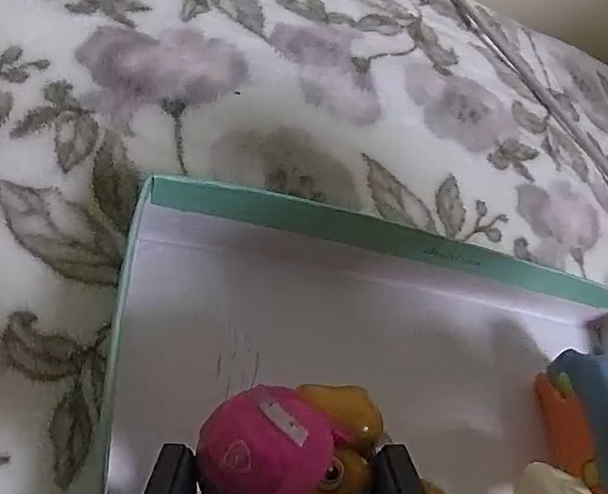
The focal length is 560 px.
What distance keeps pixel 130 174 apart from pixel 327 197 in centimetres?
7.6

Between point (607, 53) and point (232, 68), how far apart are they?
375 mm

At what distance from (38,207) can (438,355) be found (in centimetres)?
15.1

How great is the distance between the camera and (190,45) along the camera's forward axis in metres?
0.227

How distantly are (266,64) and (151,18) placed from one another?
5.5 cm

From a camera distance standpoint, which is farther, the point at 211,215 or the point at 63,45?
the point at 63,45

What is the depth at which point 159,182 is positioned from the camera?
0.514ft

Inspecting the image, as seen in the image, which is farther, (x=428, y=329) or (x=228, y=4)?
(x=228, y=4)

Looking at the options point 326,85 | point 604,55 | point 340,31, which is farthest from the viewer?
point 604,55

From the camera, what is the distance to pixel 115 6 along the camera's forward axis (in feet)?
0.727

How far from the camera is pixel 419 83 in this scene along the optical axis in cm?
27.3

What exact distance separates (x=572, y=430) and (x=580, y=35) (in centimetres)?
36.3

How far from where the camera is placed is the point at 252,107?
0.224 meters

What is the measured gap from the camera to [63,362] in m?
0.150

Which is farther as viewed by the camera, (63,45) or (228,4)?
(228,4)

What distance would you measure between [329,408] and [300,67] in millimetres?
176

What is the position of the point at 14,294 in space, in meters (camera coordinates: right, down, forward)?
(-0.087, 0.012, 0.153)

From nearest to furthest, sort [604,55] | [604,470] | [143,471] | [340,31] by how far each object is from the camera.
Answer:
[143,471]
[604,470]
[340,31]
[604,55]

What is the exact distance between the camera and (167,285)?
0.564 feet

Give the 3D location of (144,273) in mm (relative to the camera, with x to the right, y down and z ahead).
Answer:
(-50, 8, 170)

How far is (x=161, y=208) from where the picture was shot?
167 mm

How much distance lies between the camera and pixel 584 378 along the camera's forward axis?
185 mm

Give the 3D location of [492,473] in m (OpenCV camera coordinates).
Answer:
(0.072, 0.083, 0.189)
